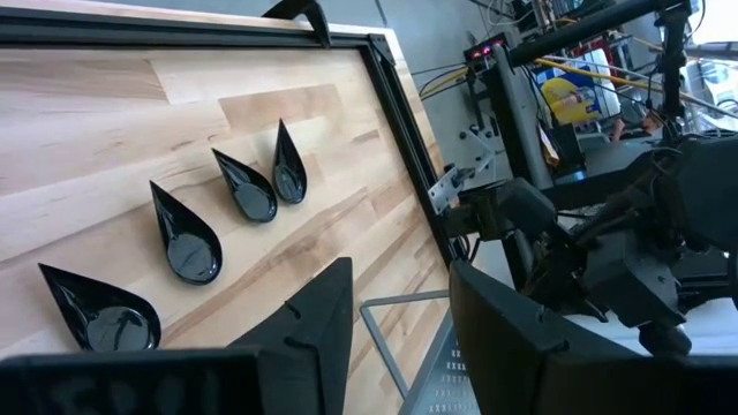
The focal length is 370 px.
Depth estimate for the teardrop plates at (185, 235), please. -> 31.3 centimeters.
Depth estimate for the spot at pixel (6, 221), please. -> 23.6 centimeters.
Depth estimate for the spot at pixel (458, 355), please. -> 35.9 centimeters.
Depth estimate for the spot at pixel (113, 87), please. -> 30.7 centimeters.
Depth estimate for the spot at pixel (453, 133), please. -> 323.8 centimeters.
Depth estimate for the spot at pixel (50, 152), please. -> 26.2 centimeters.
